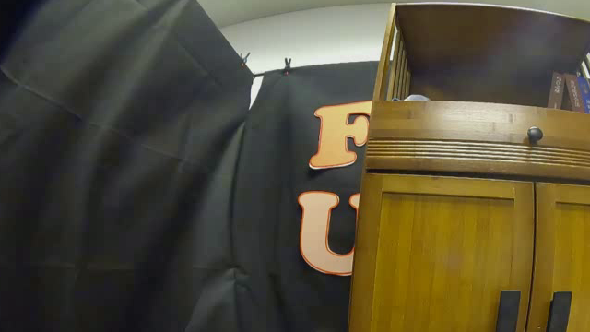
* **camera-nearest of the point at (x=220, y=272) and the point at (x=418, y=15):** The point at (x=418, y=15)
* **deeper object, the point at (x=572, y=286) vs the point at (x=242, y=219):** The point at (x=242, y=219)
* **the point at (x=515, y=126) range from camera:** 40.5 cm
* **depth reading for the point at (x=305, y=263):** 104.1 cm
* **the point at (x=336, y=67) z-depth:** 133.7 cm
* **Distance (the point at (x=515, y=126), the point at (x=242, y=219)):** 97.2 cm
